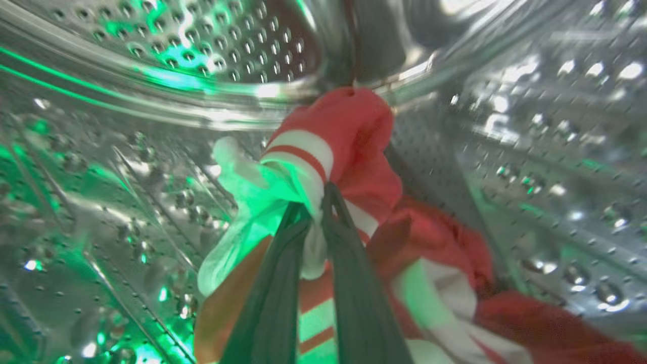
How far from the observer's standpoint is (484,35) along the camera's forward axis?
23.4 centimetres

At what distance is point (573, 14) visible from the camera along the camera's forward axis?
7.54 inches

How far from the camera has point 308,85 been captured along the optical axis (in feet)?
0.95

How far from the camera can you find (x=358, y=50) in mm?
266

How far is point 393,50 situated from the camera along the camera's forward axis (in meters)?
0.26

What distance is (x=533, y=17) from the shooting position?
0.690 ft

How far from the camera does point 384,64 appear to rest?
273 millimetres

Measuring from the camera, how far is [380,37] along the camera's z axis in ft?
0.81

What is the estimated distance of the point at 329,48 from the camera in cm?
26.6
